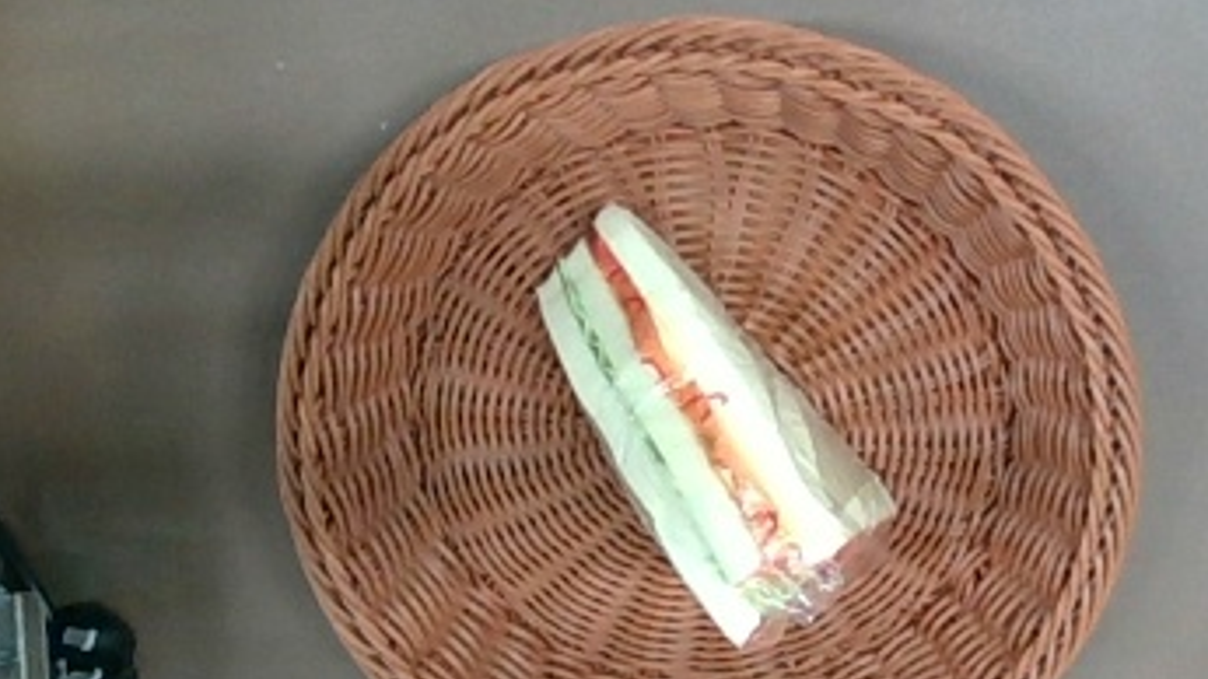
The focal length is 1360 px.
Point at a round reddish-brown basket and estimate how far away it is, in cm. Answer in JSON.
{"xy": [404, 540], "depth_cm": 50.2}
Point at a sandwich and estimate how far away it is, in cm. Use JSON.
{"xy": [702, 421], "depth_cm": 41.6}
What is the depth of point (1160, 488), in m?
0.513
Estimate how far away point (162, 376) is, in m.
0.520
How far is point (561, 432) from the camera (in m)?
0.504
